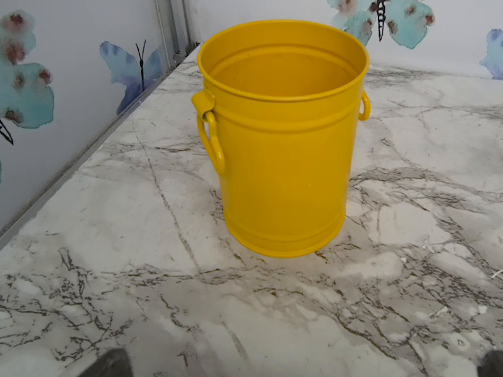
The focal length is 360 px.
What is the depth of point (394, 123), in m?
0.354
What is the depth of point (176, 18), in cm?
49.6
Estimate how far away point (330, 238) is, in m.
0.243
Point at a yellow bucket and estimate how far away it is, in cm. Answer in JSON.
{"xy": [281, 135], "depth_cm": 18.1}
